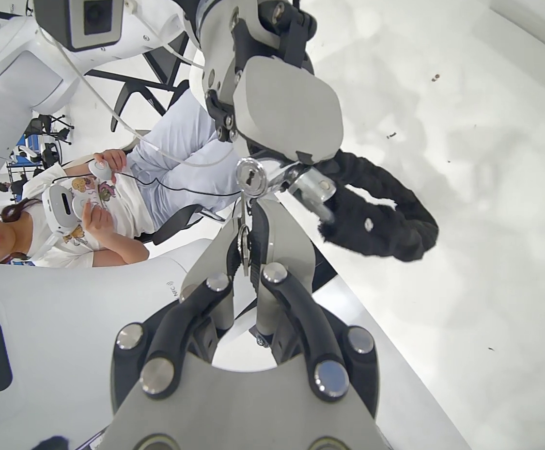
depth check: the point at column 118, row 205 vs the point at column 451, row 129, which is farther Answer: The point at column 118, row 205.
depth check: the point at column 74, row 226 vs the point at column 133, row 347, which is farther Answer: The point at column 74, row 226.
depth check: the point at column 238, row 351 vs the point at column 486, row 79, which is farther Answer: The point at column 238, row 351.
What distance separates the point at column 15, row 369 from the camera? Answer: Around 0.180 m.
